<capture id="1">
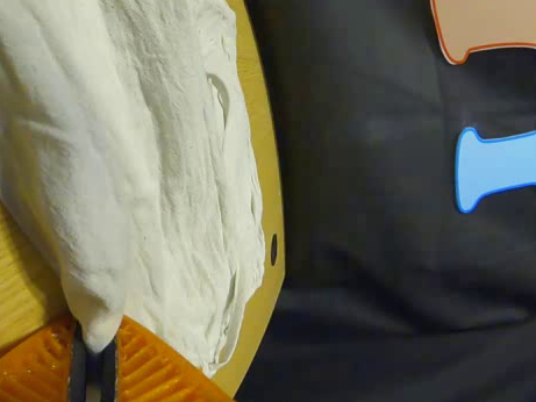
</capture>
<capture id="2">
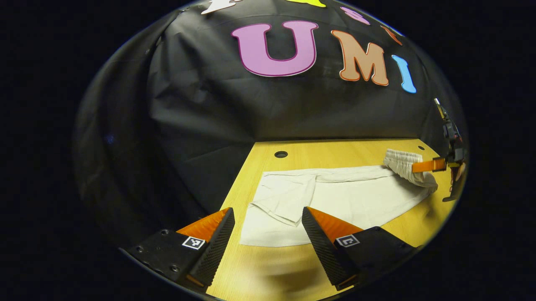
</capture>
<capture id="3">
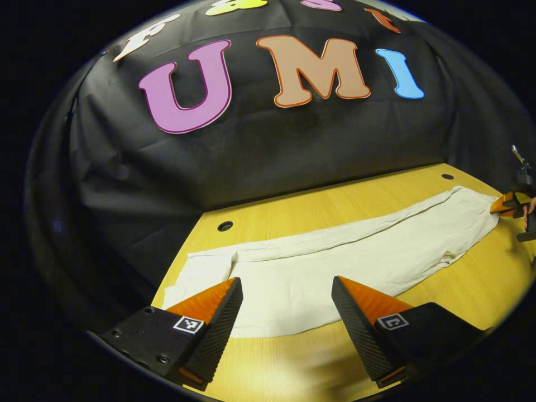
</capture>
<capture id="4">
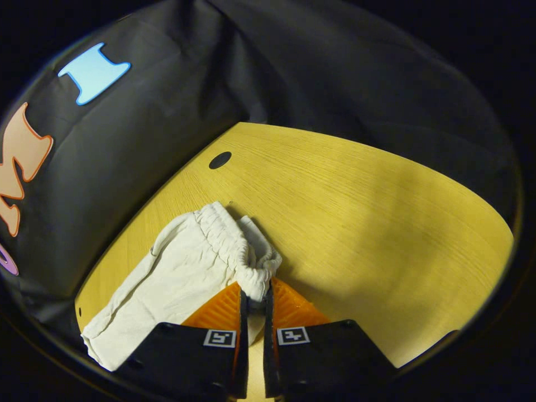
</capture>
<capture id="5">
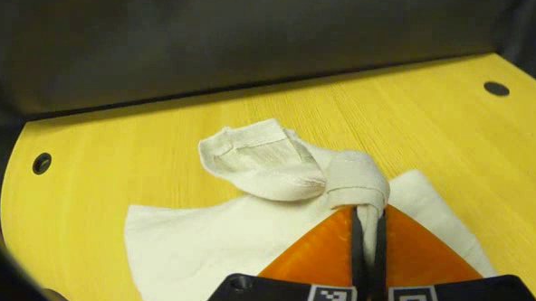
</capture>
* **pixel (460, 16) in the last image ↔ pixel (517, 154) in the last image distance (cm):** 32.9
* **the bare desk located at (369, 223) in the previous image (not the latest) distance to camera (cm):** 15.8
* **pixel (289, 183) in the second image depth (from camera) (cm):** 36.5
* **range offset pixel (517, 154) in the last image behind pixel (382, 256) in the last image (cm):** 19.6
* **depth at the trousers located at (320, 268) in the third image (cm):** 28.6
